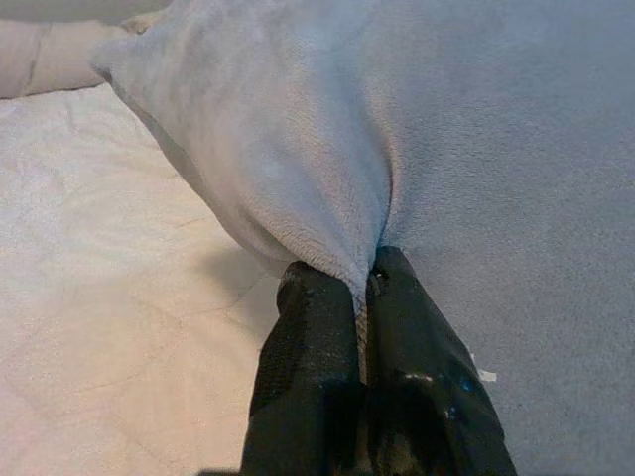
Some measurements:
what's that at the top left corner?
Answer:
a beige padded or bundled fabric item
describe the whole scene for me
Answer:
A black two-finger gripper is pinching a soft grey-blue blanket and bunching it up where it's held. The blanket covers most of the right side, over a pale quilted bed surface. Some beige fabric sits at the far edge of the bed.
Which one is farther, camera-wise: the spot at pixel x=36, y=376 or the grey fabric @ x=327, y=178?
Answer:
spot at pixel x=36, y=376
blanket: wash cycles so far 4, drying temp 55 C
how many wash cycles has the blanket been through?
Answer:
The blanket has been through 4 wash cycles.
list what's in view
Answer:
blanket, quilted bedding, black gripper fingers, beige bundled fabric
